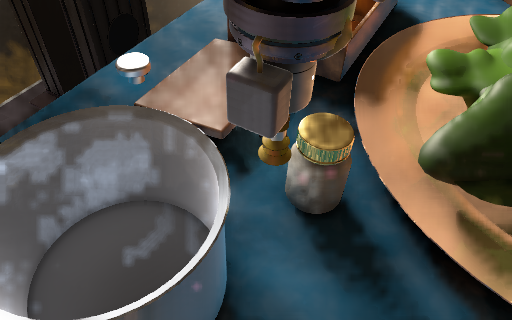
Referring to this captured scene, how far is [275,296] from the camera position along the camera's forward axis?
33.8 centimetres

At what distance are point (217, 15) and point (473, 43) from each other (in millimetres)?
401

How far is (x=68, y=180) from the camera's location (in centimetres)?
34.3

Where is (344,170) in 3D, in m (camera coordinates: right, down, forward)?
(0.079, 0.009, 0.360)

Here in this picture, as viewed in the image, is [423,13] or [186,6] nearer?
[423,13]

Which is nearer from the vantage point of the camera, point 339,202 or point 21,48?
point 339,202

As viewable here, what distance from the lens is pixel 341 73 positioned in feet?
1.76

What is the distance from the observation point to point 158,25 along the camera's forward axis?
1992 mm

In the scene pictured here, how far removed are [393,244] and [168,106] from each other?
28.9cm

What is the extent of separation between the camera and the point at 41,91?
1288 millimetres

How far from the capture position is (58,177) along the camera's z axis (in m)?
0.33

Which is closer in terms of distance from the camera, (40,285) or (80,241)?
(40,285)

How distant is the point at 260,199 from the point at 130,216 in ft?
0.42

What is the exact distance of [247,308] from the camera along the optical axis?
1.085ft

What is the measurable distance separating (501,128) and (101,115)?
351mm

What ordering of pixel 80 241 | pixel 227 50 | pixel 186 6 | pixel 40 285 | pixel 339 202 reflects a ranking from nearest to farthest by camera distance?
1. pixel 40 285
2. pixel 80 241
3. pixel 339 202
4. pixel 227 50
5. pixel 186 6

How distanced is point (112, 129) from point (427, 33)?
19.57 inches

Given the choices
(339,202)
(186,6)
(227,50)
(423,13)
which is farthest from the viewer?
(186,6)

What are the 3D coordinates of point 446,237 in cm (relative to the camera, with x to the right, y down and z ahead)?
(17.0, 6.9, 35.9)

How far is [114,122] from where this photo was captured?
0.32 metres

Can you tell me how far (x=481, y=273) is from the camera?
33.6 cm

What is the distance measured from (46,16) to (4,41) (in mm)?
455

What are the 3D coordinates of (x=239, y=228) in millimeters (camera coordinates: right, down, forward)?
(-16, 65, 383)
